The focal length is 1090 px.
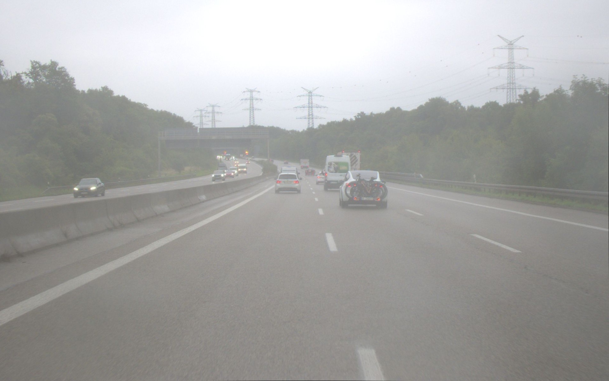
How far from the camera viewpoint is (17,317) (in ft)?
37.5

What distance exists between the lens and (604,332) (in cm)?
1056

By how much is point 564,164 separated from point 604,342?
58324mm

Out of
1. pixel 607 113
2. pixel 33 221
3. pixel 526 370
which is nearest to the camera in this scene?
pixel 526 370

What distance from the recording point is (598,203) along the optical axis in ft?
153

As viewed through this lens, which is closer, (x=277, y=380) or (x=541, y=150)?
(x=277, y=380)

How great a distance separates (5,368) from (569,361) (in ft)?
14.8

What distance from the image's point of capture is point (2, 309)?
12042 mm

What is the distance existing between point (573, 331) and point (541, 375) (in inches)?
97.6

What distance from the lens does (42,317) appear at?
1132 centimetres

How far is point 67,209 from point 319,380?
15.9 m

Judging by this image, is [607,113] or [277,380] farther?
[607,113]

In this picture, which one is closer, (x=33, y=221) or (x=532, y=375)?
(x=532, y=375)

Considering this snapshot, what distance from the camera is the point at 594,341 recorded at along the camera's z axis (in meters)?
10.2

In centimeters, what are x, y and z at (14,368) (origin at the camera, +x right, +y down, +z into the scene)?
(-225, 141, 848)

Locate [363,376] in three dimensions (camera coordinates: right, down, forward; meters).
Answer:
(0.46, 1.42, 8.20)

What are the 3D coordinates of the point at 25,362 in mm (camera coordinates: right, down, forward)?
(-2262, 1423, 8886)

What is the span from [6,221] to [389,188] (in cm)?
2596

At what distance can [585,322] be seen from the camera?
11.4 meters

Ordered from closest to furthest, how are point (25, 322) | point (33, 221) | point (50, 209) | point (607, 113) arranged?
point (25, 322)
point (33, 221)
point (50, 209)
point (607, 113)

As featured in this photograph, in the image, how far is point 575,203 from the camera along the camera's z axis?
47.6 metres

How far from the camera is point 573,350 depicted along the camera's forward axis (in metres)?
9.52

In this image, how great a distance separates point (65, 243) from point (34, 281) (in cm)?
695
